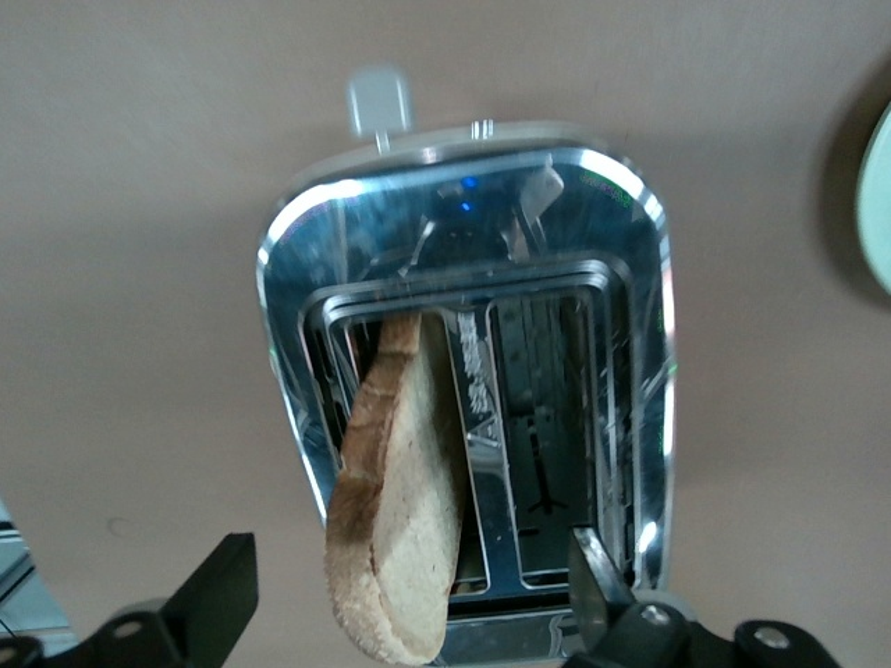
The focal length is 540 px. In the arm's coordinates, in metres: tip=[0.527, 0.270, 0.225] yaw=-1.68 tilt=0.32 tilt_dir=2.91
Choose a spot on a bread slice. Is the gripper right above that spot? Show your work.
Bread slice: at (397, 500)
Where the gripper would land: (428, 442)
Gap right in the image ≈ -0.009 m
Gap up in the image ≈ -0.003 m
Image right, in the arm's axes = (cos(yaw), sin(yaw)) = (cos(-1.68), sin(-1.68)) = (-0.109, -0.994)
Image up, in the arm's axes = (-sin(yaw), cos(yaw)) = (0.994, -0.109)
Move = gap right × image right + gap up × image up = -0.009 × (-0.109, -0.994) + (-0.003) × (0.994, -0.109) = (-0.002, 0.009) m
Target = tip + move = (0.527, 0.270) + (-0.002, 0.009) = (0.525, 0.279) m
Distance to move = √((-0.002)² + 0.009²) = 0.009 m
Lined up (within 0.02 m)? 0.009 < 0.02, so yes
